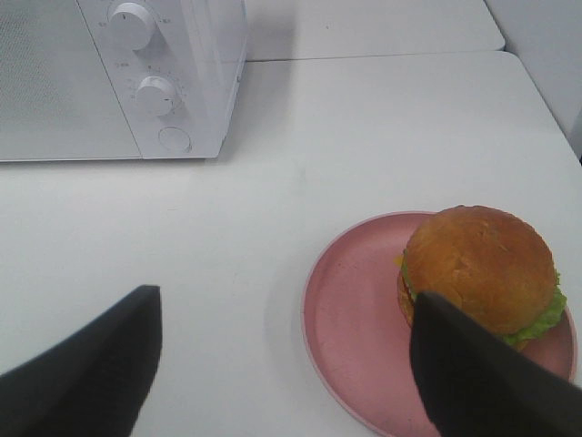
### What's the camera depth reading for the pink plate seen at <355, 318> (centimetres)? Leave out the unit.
38.9

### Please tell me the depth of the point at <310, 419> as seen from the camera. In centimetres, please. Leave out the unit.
33.7

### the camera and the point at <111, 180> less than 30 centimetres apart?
No

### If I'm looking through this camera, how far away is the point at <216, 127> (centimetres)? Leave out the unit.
52.0

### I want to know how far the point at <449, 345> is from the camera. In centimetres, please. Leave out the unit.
10.0

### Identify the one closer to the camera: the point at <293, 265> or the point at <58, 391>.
point at <58, 391>

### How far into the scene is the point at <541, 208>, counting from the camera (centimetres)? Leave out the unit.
46.0

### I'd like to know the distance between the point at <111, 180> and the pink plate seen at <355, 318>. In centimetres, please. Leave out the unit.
33.0

